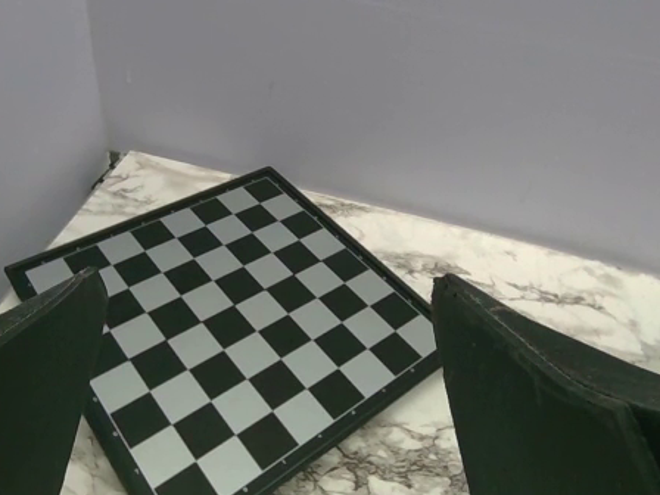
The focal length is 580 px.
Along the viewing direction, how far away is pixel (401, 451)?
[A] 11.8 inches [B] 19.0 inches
[B] 19.0 inches
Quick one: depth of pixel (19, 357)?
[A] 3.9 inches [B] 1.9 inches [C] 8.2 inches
[A] 3.9 inches
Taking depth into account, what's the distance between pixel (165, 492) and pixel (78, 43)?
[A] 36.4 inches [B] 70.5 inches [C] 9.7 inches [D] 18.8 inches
[D] 18.8 inches
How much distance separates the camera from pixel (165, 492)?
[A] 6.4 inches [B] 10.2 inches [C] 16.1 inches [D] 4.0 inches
[C] 16.1 inches
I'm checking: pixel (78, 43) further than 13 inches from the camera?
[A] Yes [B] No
[A] Yes
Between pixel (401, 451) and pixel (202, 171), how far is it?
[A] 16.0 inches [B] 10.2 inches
[A] 16.0 inches
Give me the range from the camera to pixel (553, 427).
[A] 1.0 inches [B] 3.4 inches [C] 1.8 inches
[B] 3.4 inches
